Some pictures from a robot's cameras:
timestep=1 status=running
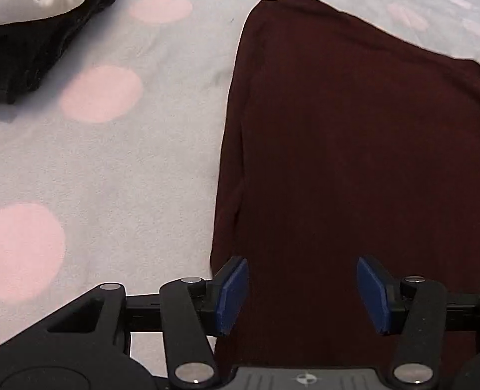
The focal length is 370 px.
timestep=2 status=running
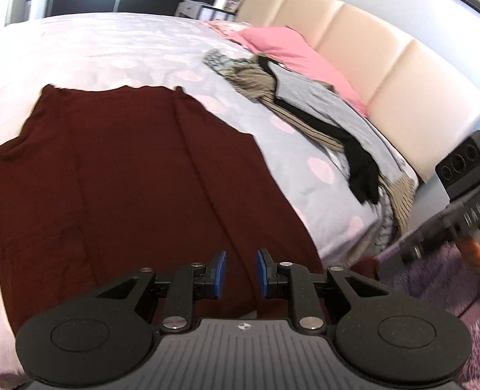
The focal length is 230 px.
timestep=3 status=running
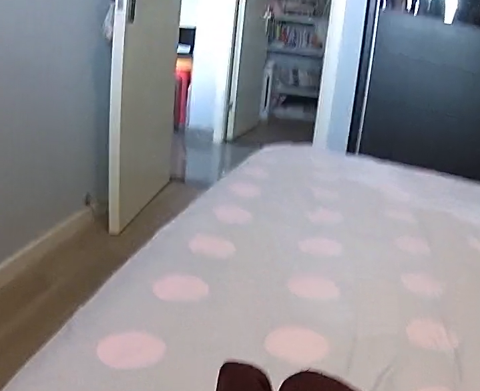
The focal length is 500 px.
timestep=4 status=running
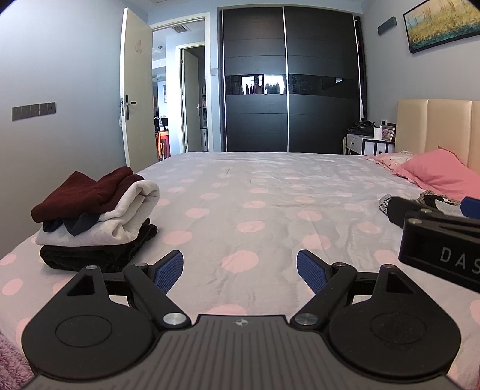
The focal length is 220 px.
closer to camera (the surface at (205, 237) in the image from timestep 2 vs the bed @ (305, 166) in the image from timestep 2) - the surface at (205, 237) in the image from timestep 2
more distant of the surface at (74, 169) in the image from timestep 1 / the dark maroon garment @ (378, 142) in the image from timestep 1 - the dark maroon garment @ (378, 142) in the image from timestep 1
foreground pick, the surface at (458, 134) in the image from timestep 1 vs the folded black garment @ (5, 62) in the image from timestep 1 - the folded black garment @ (5, 62) in the image from timestep 1
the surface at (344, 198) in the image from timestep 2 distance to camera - 41.7 centimetres
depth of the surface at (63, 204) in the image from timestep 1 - 24.3 centimetres
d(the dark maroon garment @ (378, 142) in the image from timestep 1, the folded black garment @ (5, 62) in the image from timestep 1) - 32.9 centimetres
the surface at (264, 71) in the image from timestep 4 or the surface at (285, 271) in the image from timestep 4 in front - the surface at (285, 271) in the image from timestep 4
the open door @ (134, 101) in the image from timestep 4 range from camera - 202.2 centimetres
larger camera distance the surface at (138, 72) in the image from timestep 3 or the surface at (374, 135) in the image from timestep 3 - the surface at (374, 135) in the image from timestep 3
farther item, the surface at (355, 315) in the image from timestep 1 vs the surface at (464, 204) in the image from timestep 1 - the surface at (464, 204) in the image from timestep 1
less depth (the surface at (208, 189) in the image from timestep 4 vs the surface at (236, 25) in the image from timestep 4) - the surface at (208, 189) in the image from timestep 4
